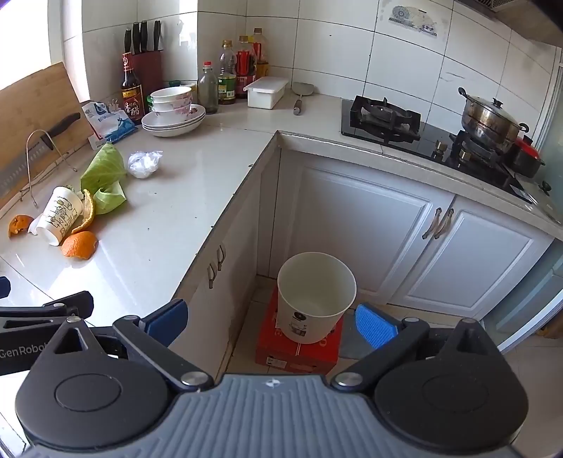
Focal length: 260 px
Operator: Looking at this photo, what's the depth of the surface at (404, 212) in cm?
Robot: 79.6 centimeters
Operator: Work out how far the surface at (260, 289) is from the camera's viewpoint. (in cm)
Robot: 125.4 centimeters
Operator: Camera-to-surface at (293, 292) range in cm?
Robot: 96.2 centimeters
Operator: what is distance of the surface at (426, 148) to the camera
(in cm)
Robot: 71.7 centimeters
